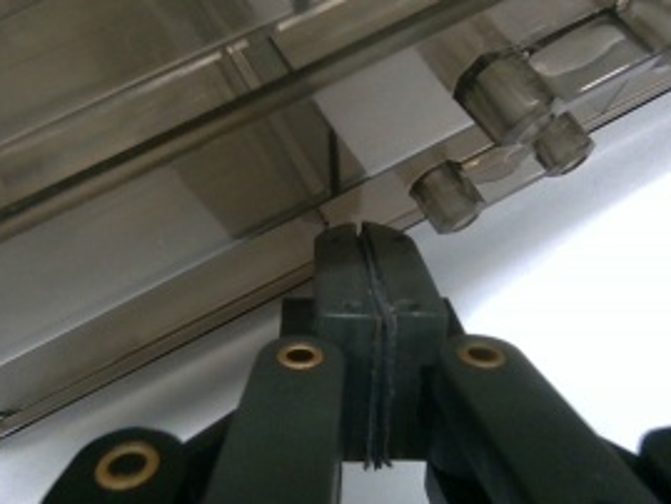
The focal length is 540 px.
[request] Pixel 440,180 is further than pixel 185,185 by how much? No need to be exact.
[reply] about 3 centimetres
[request] Pixel 637,280 is further than pixel 223,173 by how much? No need to be exact.
[reply] about 5 centimetres
[request] Pixel 634,258 is further than pixel 360,128 by how much? No need to be exact.
[reply] about 5 centimetres
[request] is pixel 604,315 closer than 20 centimetres to the camera
Write 1 for yes and 0 for no.
[reply] 1
